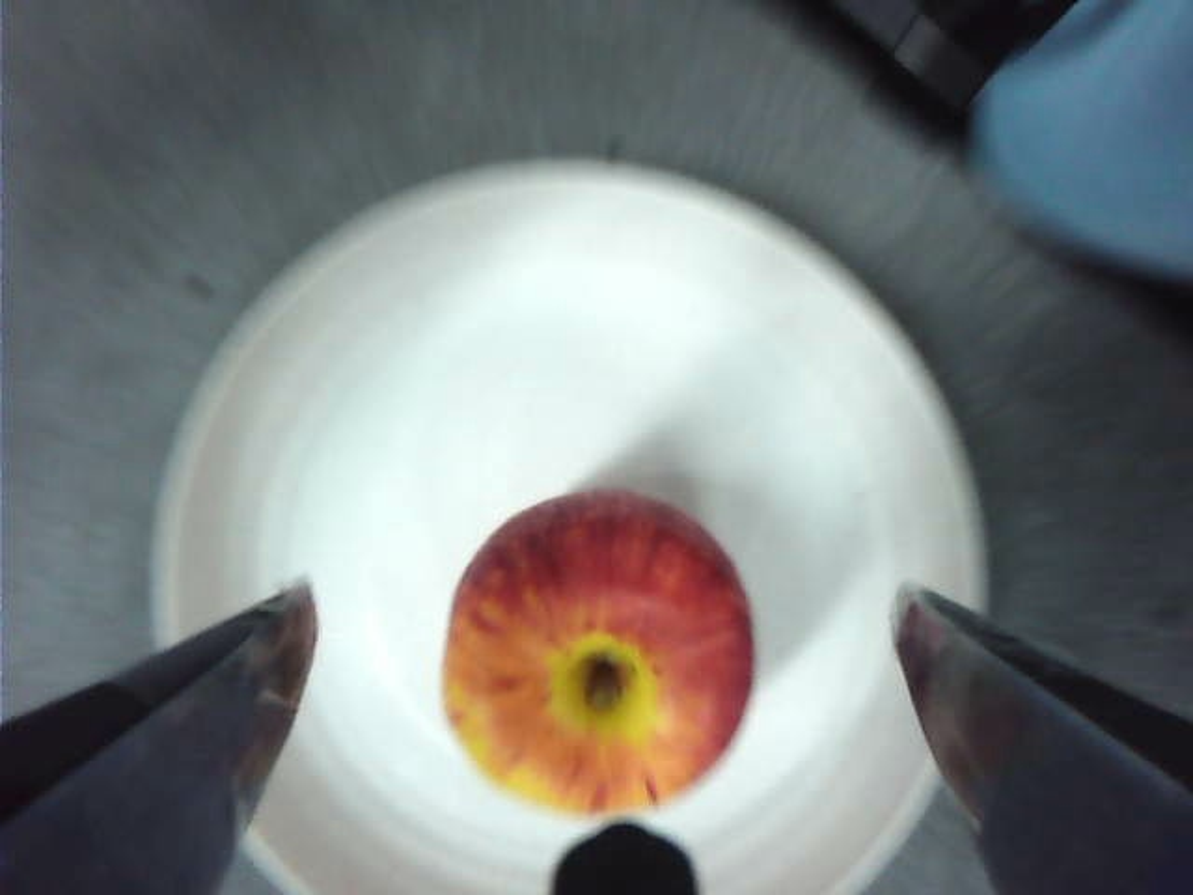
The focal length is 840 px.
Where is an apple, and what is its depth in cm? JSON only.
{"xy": [599, 660], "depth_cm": 16.7}
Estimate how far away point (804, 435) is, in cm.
21.6
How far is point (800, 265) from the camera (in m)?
0.204
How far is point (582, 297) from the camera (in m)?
0.218
